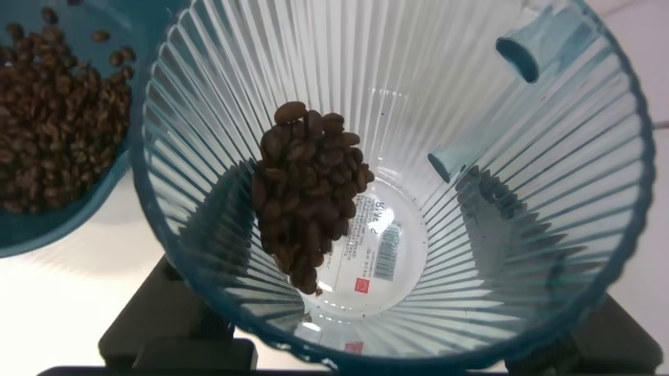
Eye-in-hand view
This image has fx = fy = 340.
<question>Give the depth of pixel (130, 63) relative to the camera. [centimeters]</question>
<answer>25.2 cm</answer>
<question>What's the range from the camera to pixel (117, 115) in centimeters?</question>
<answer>24.2 cm</answer>
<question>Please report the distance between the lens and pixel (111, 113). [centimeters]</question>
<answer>24.0 cm</answer>
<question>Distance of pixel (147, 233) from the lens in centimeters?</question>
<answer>26.0 cm</answer>
